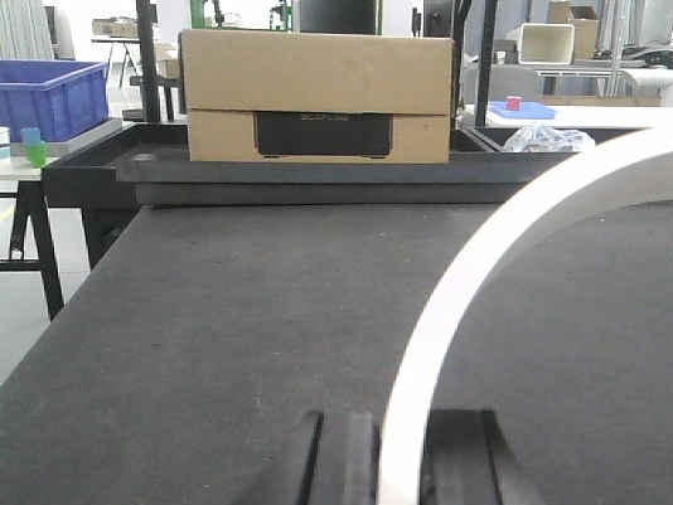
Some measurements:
The width of the cardboard box is 8.2 in.
From where the picture was taken, the blue bin is about 61.0 in away.
Physically, the cardboard box is about 17.5 in in length.
Relative to the camera, the cardboard box sits at a depth of 41.6 in.
The distance between the lens and the white PVC pipe is 4.9 in.
